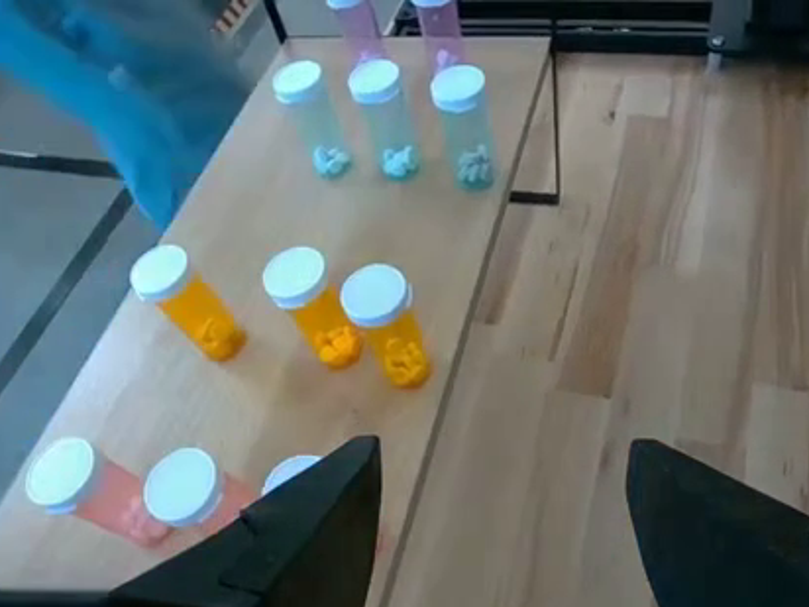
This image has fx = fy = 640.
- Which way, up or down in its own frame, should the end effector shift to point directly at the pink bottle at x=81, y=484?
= down
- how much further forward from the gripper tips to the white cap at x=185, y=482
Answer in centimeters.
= 10
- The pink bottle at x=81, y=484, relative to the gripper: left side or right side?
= left
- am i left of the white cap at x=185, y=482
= No
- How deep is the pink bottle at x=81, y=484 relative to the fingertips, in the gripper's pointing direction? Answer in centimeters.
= 10
